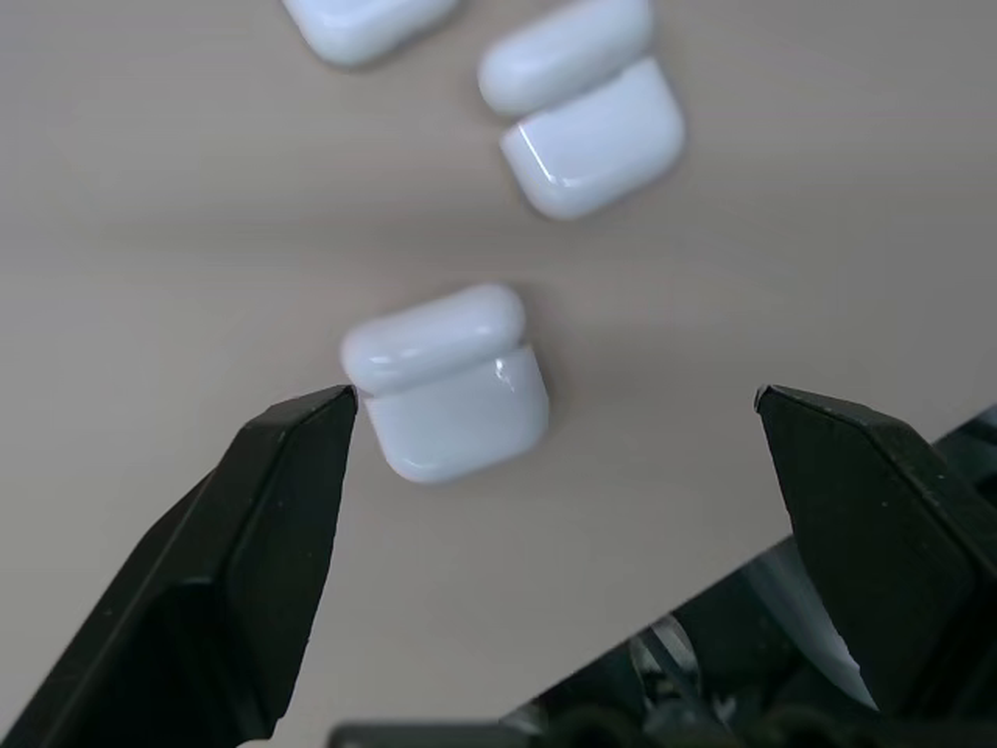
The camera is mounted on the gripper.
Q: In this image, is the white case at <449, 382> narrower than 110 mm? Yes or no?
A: Yes.
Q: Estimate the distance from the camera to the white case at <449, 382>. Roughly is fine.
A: 167 mm.
